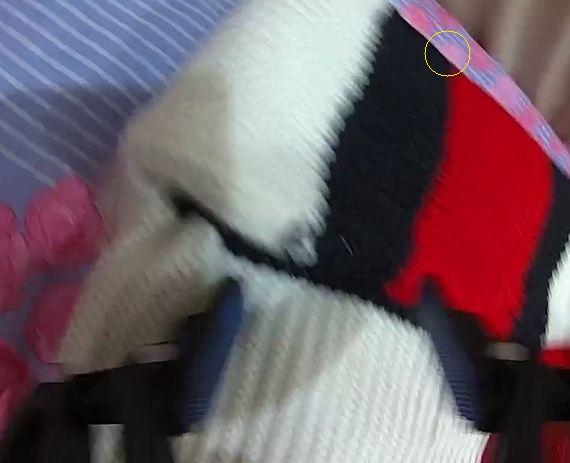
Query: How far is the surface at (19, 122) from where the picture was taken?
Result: 91 mm or so.
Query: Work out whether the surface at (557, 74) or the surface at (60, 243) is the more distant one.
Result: The surface at (557, 74) is further away.
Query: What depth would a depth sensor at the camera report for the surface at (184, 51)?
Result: 119 mm from the camera.
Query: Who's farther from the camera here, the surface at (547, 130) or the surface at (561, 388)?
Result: That's the surface at (547, 130).
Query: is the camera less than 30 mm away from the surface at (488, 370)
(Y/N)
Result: N
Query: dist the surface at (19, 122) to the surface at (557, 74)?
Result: Roughly 418 mm in a straight line.
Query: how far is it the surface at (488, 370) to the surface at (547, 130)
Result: Straight line: 357 mm.
